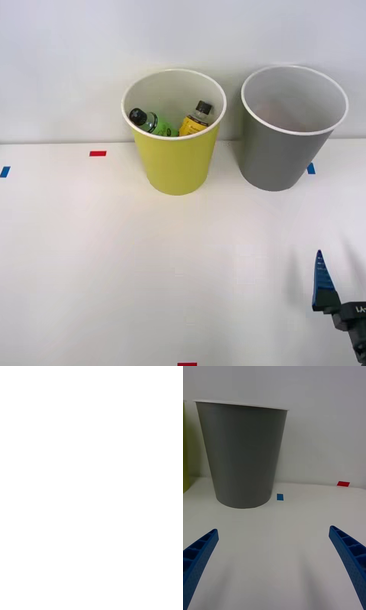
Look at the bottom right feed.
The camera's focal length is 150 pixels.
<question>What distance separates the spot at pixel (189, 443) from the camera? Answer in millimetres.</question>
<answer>465 millimetres.</answer>
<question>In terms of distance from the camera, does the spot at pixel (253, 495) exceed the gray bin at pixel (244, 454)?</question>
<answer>Yes.</answer>
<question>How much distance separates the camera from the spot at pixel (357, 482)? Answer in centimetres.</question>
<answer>56 centimetres.</answer>
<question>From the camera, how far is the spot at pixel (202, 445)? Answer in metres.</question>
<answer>0.47 metres.</answer>
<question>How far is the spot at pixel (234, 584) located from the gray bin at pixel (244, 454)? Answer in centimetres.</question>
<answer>23 centimetres.</answer>
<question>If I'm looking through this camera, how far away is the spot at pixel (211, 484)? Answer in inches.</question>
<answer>19 inches.</answer>
